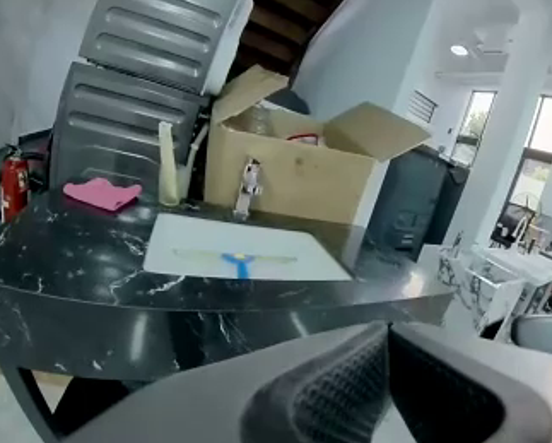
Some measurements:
The depth at point (433, 177) is 141 cm.
Looking at point (371, 28) and point (187, 45), the one further back is point (371, 28).
The range from the camera to point (460, 289) is 93 cm.
